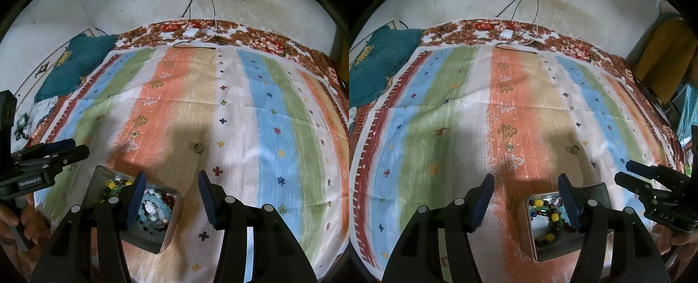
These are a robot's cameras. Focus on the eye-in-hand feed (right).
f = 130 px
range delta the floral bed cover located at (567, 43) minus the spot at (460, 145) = 454 mm
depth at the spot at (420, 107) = 248 mm
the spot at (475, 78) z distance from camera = 340 mm
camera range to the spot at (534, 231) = 189 mm
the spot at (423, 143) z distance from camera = 210 mm
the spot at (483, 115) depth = 284 mm
